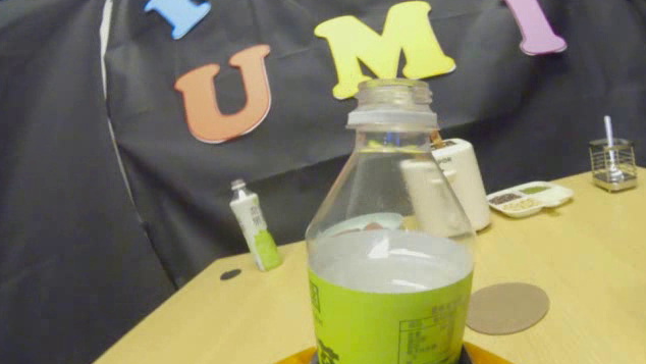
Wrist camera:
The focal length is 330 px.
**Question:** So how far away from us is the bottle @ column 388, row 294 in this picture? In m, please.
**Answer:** 0.088

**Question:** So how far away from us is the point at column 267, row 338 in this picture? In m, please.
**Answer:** 0.367

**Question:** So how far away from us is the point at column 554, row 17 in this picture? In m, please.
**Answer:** 0.664

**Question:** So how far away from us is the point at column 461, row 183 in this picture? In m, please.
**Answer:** 0.473

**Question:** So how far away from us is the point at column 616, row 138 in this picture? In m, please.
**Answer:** 0.647

